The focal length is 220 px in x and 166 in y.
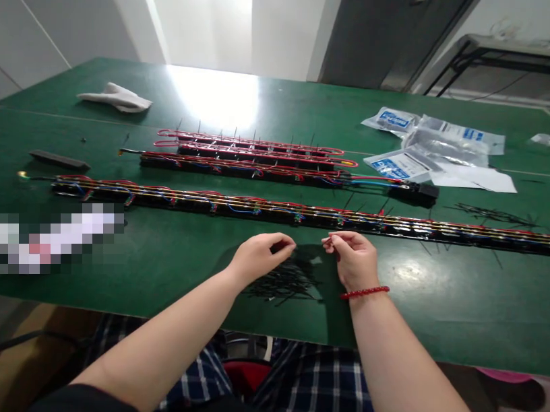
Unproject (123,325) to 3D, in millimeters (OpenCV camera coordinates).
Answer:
(-270, 284, 374)

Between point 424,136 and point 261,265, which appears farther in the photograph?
point 424,136

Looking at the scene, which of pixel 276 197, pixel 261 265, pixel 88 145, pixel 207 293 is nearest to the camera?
pixel 207 293

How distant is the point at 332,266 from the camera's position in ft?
1.295

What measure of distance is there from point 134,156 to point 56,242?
322mm

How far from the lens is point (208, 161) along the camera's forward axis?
20.94 inches

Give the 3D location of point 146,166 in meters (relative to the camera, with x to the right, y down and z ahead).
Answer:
(-0.332, -0.136, 0.548)

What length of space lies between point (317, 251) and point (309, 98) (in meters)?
0.853

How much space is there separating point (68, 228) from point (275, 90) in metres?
0.947

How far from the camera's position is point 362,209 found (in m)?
0.497

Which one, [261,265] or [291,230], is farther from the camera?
[291,230]

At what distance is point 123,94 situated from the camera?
737 mm

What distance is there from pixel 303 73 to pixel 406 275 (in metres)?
3.174

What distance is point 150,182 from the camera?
19.83 inches

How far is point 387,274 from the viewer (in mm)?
402

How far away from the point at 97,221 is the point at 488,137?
1.196 meters

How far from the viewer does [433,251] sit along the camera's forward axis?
43.8 cm

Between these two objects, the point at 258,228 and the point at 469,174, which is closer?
the point at 258,228

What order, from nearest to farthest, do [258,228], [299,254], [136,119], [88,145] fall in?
[299,254] → [258,228] → [88,145] → [136,119]

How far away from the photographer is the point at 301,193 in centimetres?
51.9

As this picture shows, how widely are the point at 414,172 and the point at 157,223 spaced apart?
671 millimetres

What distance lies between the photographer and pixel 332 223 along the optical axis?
451 mm

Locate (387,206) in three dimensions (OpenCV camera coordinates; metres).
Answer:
(0.268, 0.001, 0.526)
